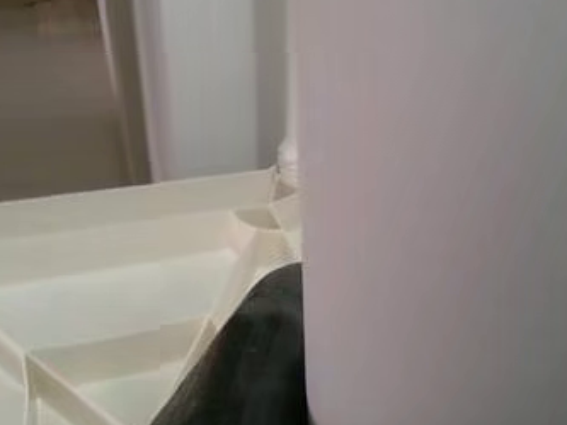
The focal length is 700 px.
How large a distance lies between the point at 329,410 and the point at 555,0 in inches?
1.46

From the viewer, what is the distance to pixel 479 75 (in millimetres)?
47

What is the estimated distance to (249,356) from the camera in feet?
0.218

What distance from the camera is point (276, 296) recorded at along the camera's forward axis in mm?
75

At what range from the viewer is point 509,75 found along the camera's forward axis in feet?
0.151

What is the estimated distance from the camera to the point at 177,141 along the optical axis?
0.682 m

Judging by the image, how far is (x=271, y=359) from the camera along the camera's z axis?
6.6cm

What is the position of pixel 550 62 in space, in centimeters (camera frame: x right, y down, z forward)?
(1.8, -1.0, 4.5)

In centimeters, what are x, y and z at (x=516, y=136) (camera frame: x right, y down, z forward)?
(1.7, -0.5, 4.8)

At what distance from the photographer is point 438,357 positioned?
0.050 meters

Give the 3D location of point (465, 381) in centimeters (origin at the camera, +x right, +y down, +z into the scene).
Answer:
(1.4, 1.3, 5.0)

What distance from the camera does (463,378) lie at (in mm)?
50

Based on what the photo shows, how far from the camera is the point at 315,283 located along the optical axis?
5.6 centimetres
